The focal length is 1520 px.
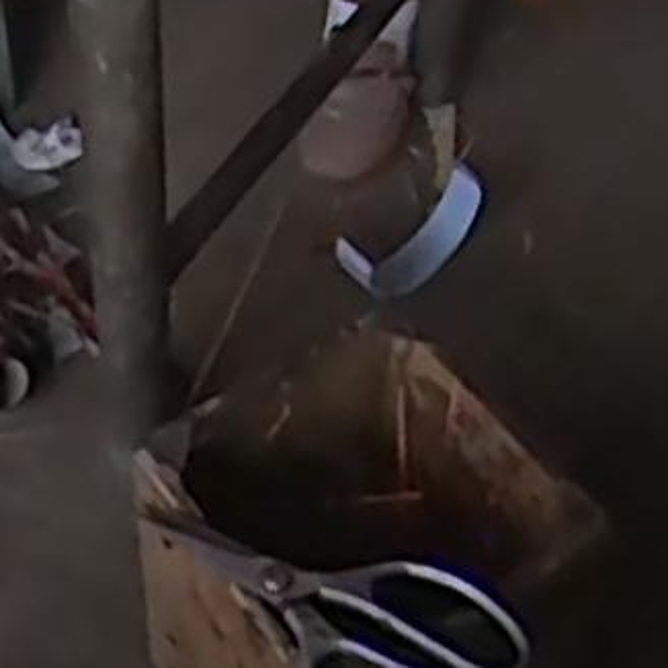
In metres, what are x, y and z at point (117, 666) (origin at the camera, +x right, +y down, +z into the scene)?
(-0.138, 0.212, 0.978)

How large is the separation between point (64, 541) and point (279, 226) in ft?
1.164

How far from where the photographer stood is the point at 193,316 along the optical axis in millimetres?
1255

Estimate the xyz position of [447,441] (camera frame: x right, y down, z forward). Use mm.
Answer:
(67, 64, 920)

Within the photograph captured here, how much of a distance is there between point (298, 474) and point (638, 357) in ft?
1.272

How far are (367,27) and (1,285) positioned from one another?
1.158ft

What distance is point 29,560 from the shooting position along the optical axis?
1.039 meters

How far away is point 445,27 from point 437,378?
48.5cm

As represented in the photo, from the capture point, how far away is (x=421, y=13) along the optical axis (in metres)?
1.301

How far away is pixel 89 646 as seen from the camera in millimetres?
989

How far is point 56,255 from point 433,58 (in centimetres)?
36.7

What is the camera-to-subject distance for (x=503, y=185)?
4.123 feet

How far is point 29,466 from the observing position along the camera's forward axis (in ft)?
3.663

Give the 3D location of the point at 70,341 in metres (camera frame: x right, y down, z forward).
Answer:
(-0.208, 0.006, 1.192)

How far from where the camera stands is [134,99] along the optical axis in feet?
2.644

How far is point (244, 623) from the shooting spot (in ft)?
2.549

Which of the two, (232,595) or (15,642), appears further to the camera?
(15,642)

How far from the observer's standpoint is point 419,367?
90.6 cm

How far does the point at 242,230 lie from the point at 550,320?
0.261m

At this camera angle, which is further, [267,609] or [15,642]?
[15,642]
